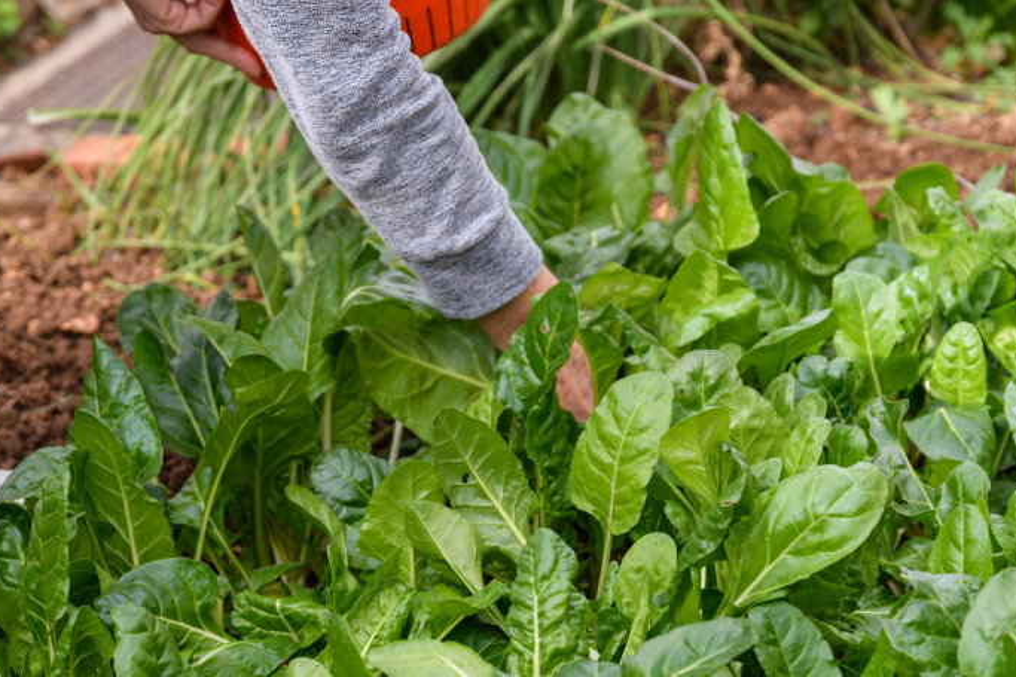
Judging by eye, the ribbed cuff seen at (482, 273) is 1.4 m from the camera.
The green chard leaf seen at (621, 451) is at a depth of 1.3 m.
The estimated depth of pixel (255, 464) from the camera is 1.5 m.
A straight line from pixel (189, 20) to pixel (255, 464) would be 0.4 m long.
The camera sees pixel (189, 20) at a depth of 1.5 m.
